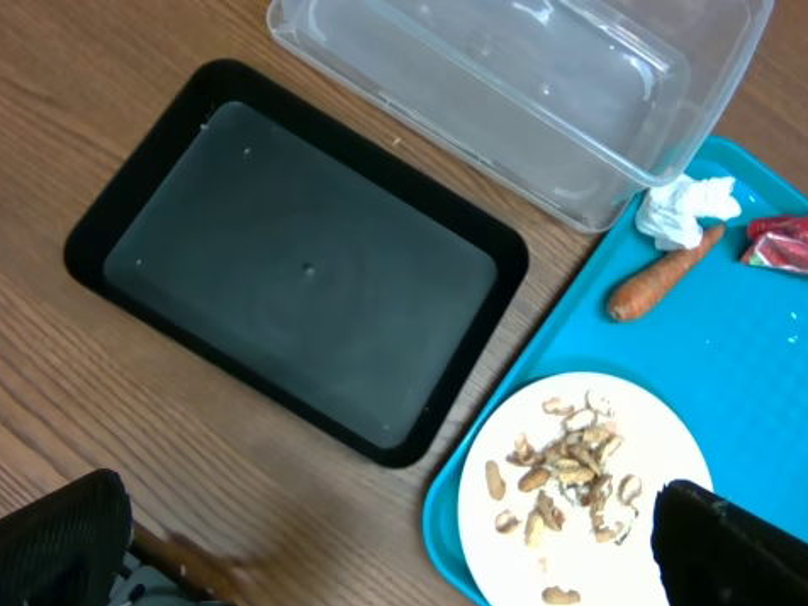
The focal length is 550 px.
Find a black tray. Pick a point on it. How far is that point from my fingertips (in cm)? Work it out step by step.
Where the fingertips would meet: at (387, 502), depth ~ 9.5 cm
Black tray: at (265, 236), depth ~ 39.9 cm
Forward = object depth - fingertip depth = 39.9 - 9.5 = 30.4 cm
Right of the fingertips ~ -9.1 cm
Down from the fingertips ~ -8.4 cm
Total distance = sqrt(forward**2 + right**2 + down**2) = sqrt(30.4**2 + (-9.1)**2 + (-8.4)**2) = 32.8 cm
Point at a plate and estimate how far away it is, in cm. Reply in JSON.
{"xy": [601, 569], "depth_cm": 38.3}
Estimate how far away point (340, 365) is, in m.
0.391
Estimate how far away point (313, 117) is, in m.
0.402
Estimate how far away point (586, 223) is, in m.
0.428
